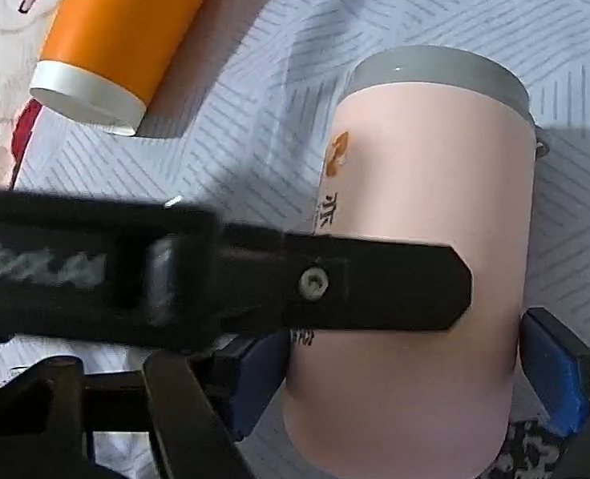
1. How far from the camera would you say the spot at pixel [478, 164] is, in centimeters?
13cm
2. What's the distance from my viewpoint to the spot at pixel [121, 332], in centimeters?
8cm
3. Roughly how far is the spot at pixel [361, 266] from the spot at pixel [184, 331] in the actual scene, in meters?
0.04m
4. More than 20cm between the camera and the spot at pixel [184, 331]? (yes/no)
No
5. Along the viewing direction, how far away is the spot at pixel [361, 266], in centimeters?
10cm
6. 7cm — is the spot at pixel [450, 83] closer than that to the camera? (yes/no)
No
